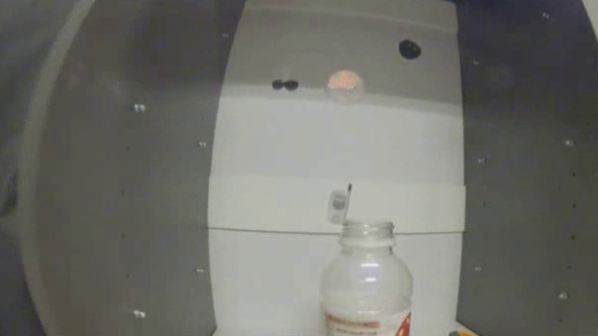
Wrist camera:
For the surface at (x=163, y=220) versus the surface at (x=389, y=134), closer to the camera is the surface at (x=163, y=220).
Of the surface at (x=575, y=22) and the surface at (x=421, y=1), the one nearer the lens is the surface at (x=575, y=22).
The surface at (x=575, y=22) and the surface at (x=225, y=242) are 50cm apart.
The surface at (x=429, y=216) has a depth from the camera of 42cm.
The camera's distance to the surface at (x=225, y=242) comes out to 41cm.
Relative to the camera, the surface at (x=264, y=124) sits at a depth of 43cm.
